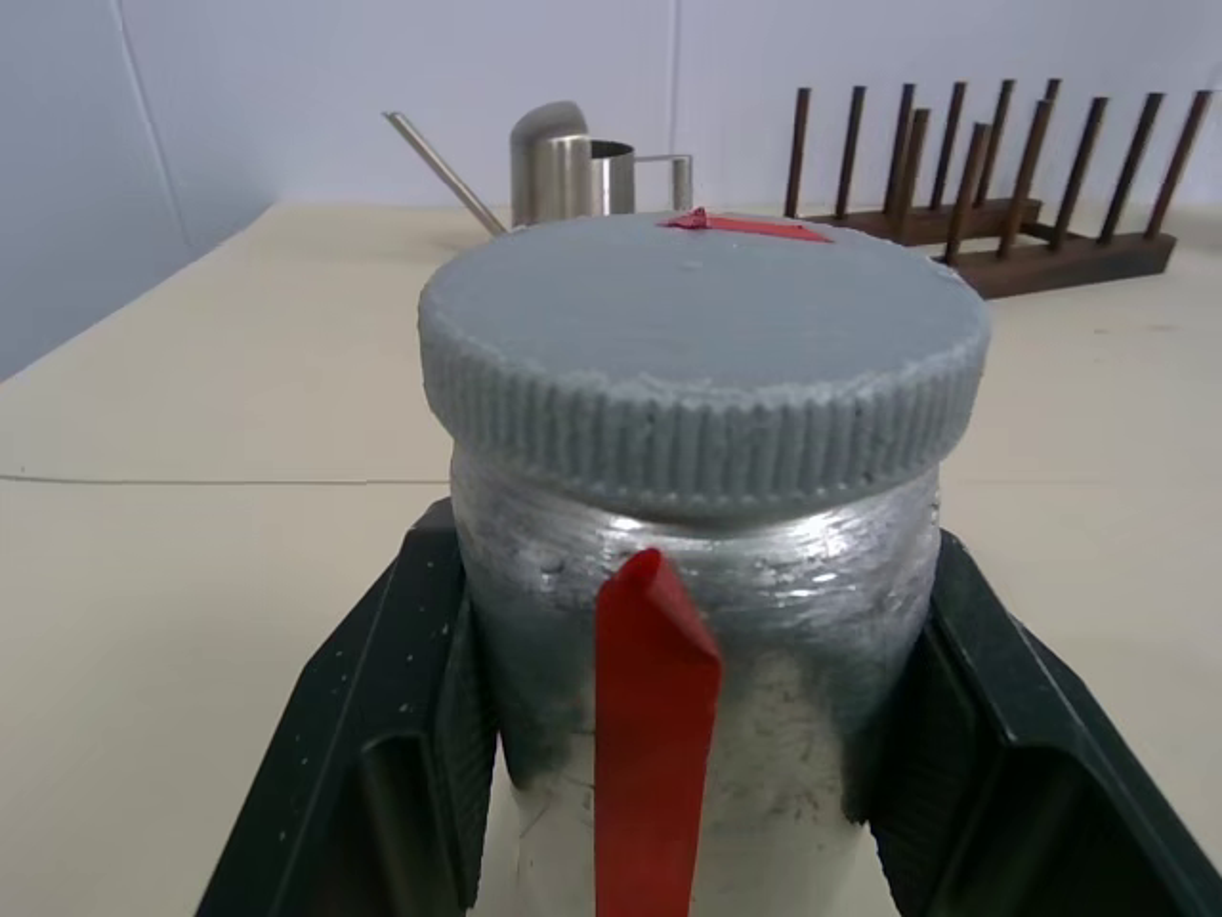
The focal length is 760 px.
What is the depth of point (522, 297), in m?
0.064
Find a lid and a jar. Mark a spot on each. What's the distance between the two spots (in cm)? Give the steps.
Lid: at (646, 342), depth ≈ 5.7 cm
Jar: at (569, 344), depth ≈ 5.7 cm
Difference across the image ≈ 0.6 cm
Depth difference = 5.7 − 5.7 = 0.0 cm
Total distance = √(difference across the image² + depth difference²) = √(0.6² + 0.0²) = 0.6 cm
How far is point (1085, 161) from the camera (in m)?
0.397
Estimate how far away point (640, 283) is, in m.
0.068
